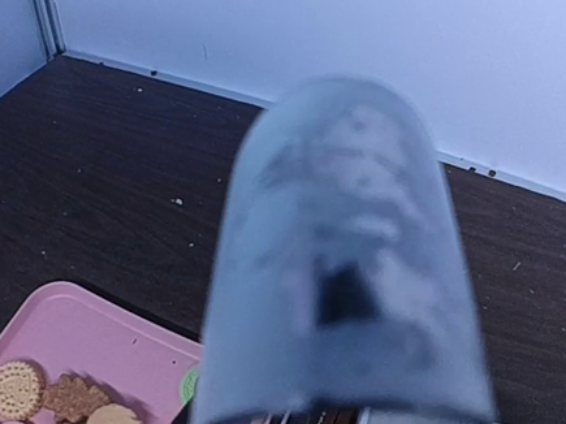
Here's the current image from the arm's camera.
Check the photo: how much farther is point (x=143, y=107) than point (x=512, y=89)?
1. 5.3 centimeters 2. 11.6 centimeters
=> 2.
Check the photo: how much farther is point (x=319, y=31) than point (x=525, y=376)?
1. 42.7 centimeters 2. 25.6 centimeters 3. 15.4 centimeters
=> 3.
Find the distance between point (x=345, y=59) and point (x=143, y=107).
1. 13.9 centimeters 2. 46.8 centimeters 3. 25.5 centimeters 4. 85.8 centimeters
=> 3.
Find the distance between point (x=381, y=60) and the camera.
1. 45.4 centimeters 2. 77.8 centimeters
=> 1.
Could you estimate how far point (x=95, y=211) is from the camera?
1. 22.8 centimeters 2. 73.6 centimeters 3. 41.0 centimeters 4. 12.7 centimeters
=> 3.
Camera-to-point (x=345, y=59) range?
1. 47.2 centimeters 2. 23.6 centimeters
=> 1.
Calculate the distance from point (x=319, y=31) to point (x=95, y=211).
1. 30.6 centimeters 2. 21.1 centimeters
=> 1.
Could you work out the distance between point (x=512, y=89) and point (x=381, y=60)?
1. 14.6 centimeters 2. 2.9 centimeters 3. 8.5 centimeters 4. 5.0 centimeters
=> 1.
